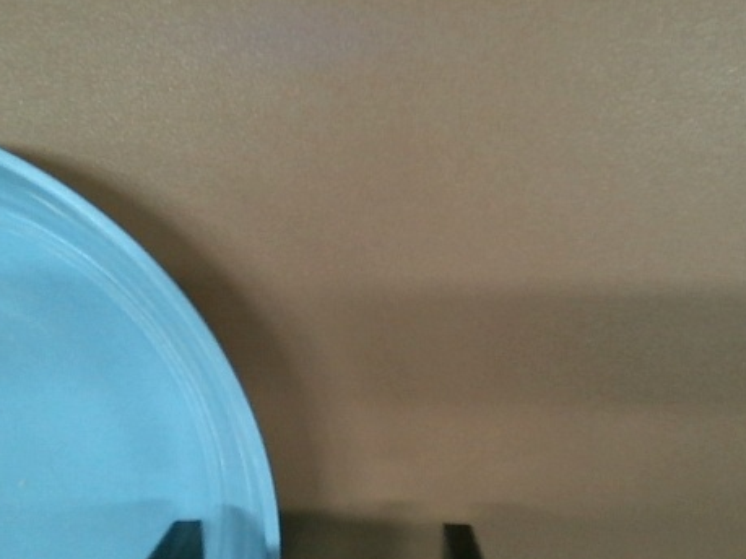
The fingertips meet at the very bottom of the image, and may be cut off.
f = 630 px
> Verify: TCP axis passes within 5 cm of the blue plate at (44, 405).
no
